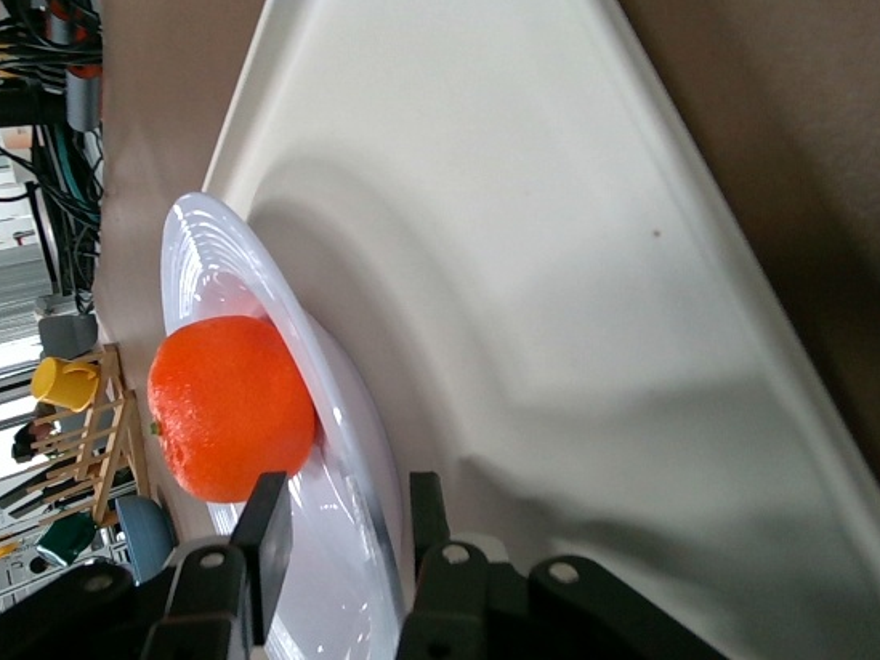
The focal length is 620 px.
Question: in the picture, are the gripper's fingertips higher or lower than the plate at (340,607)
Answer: Higher.

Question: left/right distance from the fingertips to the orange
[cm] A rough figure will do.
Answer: Left 5 centimeters.

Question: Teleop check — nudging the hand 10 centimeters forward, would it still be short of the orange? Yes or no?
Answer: No.

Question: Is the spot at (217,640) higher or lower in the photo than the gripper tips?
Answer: Lower.

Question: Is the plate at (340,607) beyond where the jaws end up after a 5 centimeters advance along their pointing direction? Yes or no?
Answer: Yes.

